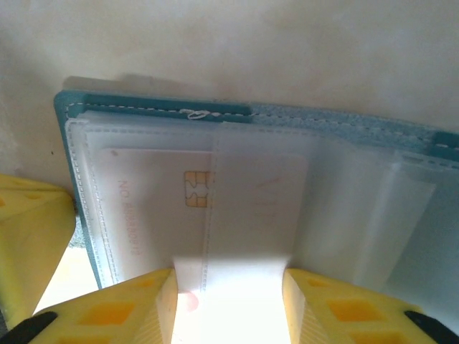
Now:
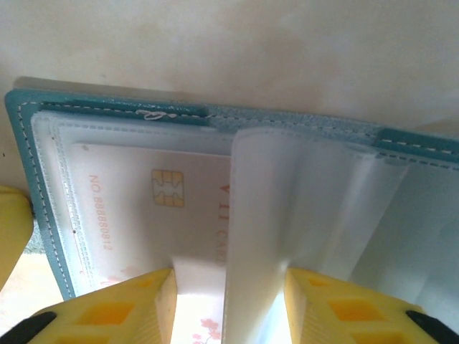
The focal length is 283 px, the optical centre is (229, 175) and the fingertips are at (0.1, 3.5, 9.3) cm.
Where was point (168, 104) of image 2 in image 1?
[212, 103]
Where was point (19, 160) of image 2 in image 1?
[65, 159]
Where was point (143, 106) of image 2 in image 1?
[186, 105]
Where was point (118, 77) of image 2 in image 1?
[165, 77]
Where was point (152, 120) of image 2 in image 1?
[195, 119]
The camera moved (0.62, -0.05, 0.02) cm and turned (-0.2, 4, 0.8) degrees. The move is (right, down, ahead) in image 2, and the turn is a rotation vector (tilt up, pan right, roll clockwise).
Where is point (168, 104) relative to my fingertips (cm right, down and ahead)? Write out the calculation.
Same point in image 1: (212, 103)
Lens distortion: small
With the camera's turn undone = (212, 103) rotated by (0.2, -4, -0.8) degrees = (191, 102)
Parallax in x = 191 - 168 = 23 px
Pixels from centre = 191 - 229 = -38 px
Depth = (focal length * move right - pixels from centre * move ahead) / parallax = (283 * 0.62 - (-38) * 0.02) / 23 = (175.46 - (-0.76)) / 23 = 176.22 / 23 = 7.7 cm
Right of the camera = (x - centre x) * depth / focal length = (168 - 229) * 7.7 / 283 = -1.7 cm
Down from the camera = (y - centre y) * depth / focal length = (104 - 175) * 7.7 / 283 = -1.9 cm
From the fingertips = (right, down, depth) - fingertips = (-1.7, -1.9, 7.7) - (0.1, 3.5, 9.3) = (-1.8, -5.4, -1.6) cm
If I closed now, would that point be between the fingertips? no
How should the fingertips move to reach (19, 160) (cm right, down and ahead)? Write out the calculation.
Same point in image 1: (65, 159)
Lens distortion: small, but there's too little parallax to triangulate reliably
Estimated depth: about 9.1 cm
Right of the camera = (x - centre x) * depth / focal length = (19 - 229) * 9.1 / 283 = -6.8 cm
Down from the camera = (y - centre y) * depth / focal length = (160 - 175) * 9.1 / 283 = -0.5 cm
From the fingertips = (right, down, depth) - fingertips = (-6.8, -0.5, 9.1) - (0.1, 3.5, 9.3) = (-6.9, -4.0, -0.2) cm
If I closed now, would that point be between the fingertips? no
